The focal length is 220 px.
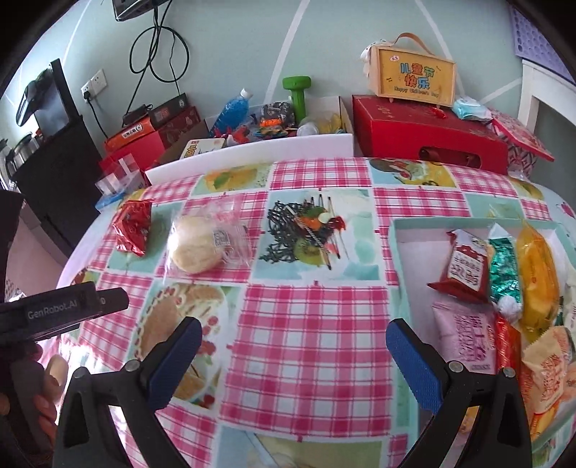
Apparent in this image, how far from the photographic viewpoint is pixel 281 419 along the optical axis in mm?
124

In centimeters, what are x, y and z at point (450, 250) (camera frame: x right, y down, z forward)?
(15.2, -0.3, 17.3)

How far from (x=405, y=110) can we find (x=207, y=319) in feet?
1.658

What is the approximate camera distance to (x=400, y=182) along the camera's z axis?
237mm

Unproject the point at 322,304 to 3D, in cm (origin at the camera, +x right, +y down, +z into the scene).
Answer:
(2.5, 4.1, 17.8)

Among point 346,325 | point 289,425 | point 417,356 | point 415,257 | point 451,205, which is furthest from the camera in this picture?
point 451,205

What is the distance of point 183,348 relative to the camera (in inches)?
3.20

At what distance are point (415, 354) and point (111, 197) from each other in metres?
0.655

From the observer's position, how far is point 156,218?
0.928 feet

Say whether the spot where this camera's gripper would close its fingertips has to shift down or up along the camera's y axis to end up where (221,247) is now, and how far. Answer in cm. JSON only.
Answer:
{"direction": "up", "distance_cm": 4.2}

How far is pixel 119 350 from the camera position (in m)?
0.169

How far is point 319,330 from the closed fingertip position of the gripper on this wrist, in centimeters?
4.7

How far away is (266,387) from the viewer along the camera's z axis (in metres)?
0.141

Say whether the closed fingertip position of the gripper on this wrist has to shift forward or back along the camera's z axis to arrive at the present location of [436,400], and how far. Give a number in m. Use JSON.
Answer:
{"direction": "back", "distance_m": 0.078}

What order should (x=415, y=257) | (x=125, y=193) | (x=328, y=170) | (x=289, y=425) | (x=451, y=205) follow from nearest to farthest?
(x=289, y=425), (x=415, y=257), (x=451, y=205), (x=328, y=170), (x=125, y=193)

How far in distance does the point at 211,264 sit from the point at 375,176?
0.702 feet

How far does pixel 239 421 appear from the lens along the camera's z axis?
125mm

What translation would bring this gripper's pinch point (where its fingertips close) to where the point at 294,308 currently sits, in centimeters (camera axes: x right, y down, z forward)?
(0.1, 0.8, 5.0)

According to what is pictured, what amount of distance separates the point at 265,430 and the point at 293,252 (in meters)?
0.160

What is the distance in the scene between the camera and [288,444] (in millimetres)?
111

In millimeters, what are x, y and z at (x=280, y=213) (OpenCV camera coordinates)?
(-12, -45, 245)

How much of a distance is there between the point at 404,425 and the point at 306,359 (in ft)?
0.301

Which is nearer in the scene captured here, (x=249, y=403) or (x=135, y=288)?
(x=249, y=403)

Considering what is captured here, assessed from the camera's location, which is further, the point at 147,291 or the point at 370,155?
the point at 370,155

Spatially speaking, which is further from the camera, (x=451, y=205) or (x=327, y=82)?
(x=327, y=82)

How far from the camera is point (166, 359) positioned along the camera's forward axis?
0.221 ft

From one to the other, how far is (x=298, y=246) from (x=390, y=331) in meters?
0.136
